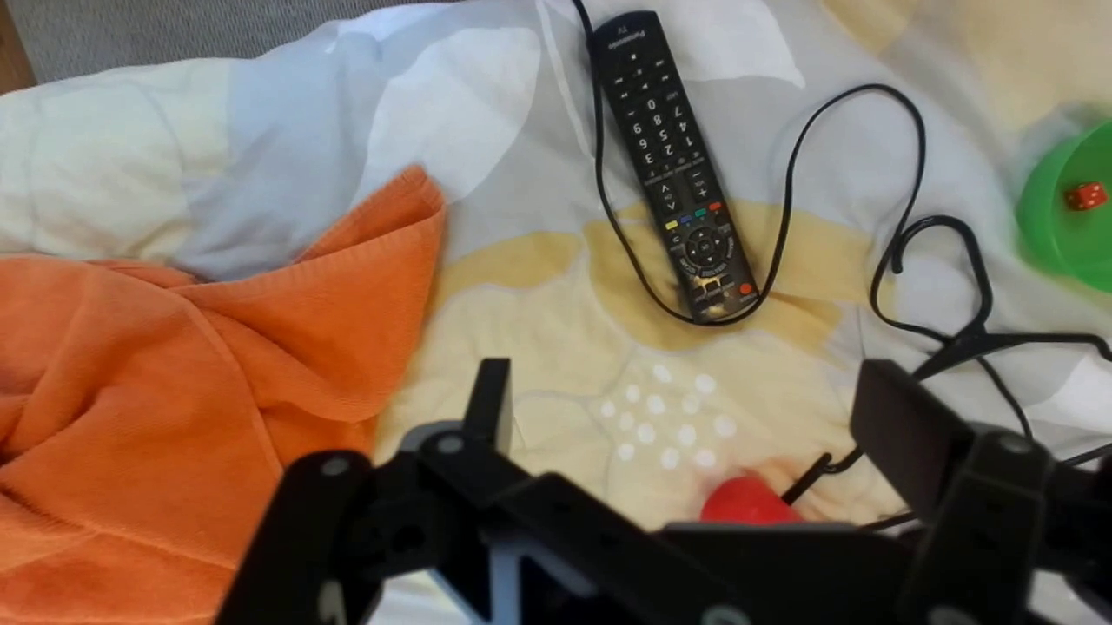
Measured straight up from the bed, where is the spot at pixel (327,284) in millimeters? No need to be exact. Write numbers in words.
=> twenty-five millimetres
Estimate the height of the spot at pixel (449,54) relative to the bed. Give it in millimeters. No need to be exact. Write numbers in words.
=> zero millimetres
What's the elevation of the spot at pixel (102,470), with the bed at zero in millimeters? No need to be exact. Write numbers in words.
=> one hundred twenty-four millimetres
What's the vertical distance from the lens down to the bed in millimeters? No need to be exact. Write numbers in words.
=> four hundred fifty-one millimetres
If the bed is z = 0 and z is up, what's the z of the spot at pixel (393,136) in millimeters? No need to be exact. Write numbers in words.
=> zero millimetres
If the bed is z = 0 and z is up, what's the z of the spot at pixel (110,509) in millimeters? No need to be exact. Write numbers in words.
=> one hundred twenty-six millimetres
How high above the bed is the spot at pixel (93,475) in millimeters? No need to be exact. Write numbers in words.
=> one hundred twenty-seven millimetres
